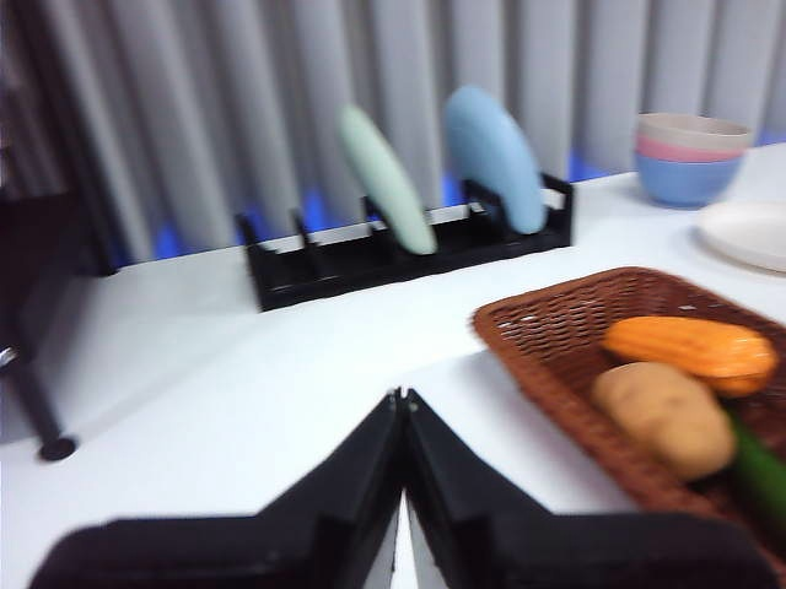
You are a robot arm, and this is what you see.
- the basket depth estimate: 465mm
- the tan potato width (real): 83mm
- est. distance the tan potato at (669, 411) to the basket at (544, 334): 161mm
- the tan potato distance to camera: 310mm
